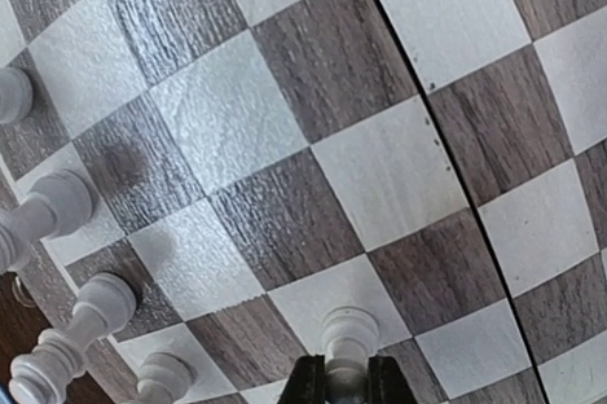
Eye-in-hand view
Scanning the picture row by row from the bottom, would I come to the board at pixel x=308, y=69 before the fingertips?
no
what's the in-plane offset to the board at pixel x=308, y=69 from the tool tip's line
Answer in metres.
left: 0.009 m, up: 0.063 m
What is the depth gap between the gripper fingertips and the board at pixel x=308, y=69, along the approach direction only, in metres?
0.033 m
